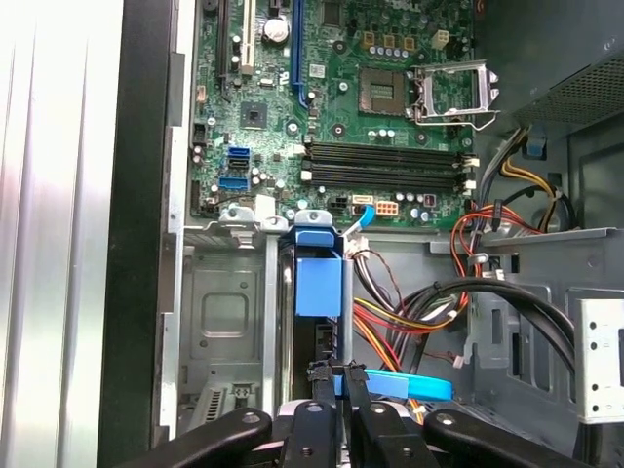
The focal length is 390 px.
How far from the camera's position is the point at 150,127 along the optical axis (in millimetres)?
154

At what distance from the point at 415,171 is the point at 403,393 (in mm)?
218

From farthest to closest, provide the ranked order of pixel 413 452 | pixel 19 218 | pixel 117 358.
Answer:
pixel 19 218
pixel 117 358
pixel 413 452

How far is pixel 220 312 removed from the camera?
32.1 centimetres

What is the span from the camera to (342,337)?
0.607ft

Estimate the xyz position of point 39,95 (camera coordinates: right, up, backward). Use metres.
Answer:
(-0.224, 0.118, -0.314)

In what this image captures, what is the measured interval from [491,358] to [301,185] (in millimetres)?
202

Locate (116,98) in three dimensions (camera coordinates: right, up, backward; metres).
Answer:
(-0.078, 0.056, -0.153)

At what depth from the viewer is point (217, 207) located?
303 millimetres

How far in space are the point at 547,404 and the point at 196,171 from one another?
1.003 feet

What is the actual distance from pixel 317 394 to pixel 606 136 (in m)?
0.36

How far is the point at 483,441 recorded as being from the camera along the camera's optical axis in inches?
3.72

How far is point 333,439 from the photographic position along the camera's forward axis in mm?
98

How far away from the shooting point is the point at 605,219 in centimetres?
33.3

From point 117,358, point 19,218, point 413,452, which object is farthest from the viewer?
point 19,218

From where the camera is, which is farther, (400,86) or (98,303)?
(400,86)

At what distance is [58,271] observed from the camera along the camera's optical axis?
1.007 ft

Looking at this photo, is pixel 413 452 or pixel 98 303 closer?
pixel 413 452

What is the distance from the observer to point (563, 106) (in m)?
0.30

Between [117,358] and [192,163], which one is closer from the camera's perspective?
[117,358]

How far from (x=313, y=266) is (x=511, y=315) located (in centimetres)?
26.1

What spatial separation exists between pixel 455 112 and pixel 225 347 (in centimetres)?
28.0

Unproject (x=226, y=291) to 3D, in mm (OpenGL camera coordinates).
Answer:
(-71, -44, -323)
